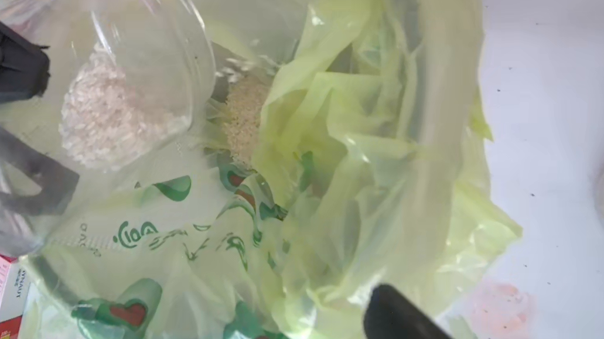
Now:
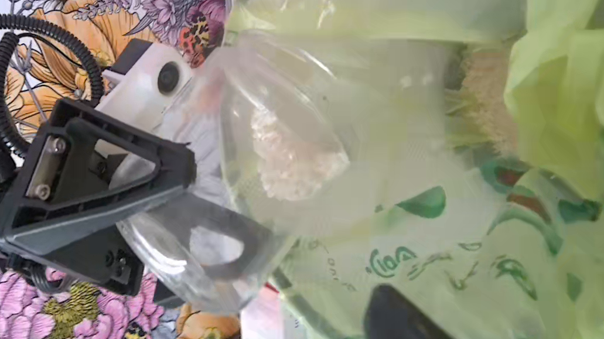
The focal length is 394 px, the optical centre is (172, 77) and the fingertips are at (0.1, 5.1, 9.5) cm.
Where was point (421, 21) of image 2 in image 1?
[219, 28]
